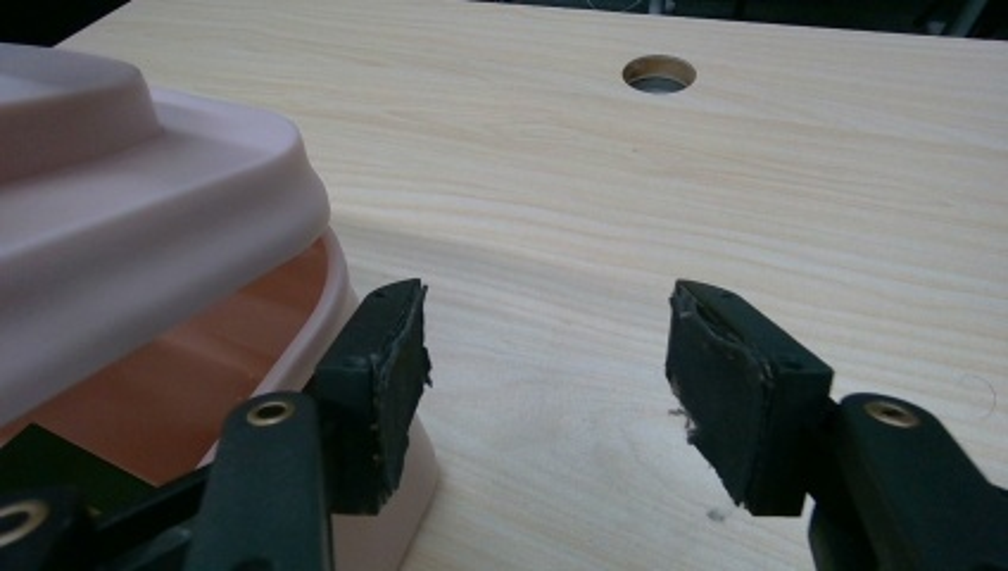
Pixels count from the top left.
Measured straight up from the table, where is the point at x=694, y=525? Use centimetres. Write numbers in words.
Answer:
zero centimetres
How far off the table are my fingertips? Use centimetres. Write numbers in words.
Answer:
eleven centimetres
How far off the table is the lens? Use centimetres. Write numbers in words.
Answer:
twenty-one centimetres
